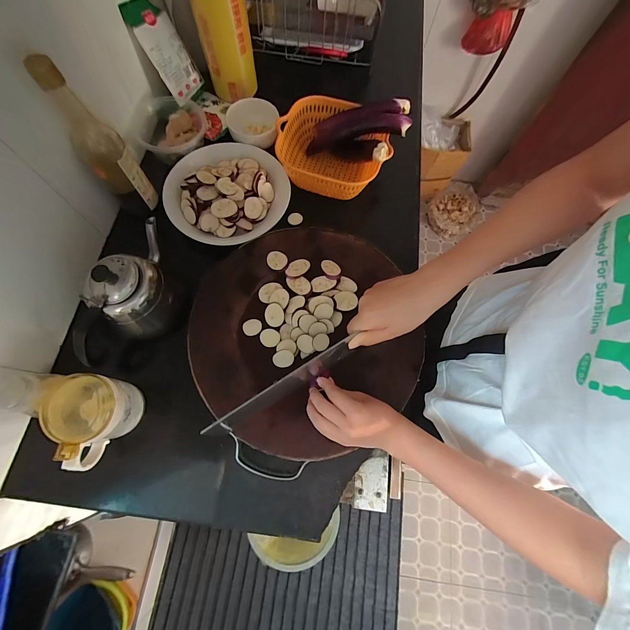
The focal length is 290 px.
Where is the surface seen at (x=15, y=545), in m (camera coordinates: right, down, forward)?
(-0.450, 0.347, 0.441)

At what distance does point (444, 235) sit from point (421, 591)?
1436 mm

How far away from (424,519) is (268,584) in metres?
0.60

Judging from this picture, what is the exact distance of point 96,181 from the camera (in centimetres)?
45.8

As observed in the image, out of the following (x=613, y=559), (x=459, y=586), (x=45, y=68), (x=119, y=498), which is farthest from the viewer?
(x=459, y=586)

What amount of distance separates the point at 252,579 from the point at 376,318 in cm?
120.8

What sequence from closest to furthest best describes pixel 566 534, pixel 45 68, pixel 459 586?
pixel 566 534
pixel 45 68
pixel 459 586

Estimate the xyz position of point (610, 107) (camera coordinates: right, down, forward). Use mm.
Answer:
(1005, -708, 1002)

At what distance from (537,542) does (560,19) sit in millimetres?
1492

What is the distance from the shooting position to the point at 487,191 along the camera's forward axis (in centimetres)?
142.7

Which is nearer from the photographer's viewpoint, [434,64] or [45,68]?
[45,68]

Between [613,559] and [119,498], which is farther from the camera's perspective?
[119,498]

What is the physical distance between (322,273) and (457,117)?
123.1cm

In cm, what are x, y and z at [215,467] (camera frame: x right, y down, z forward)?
(-15.5, 23.7, 45.6)

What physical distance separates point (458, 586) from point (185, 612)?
92.0cm

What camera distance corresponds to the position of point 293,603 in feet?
3.35

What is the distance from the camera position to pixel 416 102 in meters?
0.69

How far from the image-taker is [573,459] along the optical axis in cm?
22.3

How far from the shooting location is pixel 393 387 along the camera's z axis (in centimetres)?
44.6

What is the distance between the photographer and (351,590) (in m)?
1.00

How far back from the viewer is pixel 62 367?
0.45 meters

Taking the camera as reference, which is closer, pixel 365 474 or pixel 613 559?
pixel 613 559

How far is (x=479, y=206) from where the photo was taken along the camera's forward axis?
4.684 ft
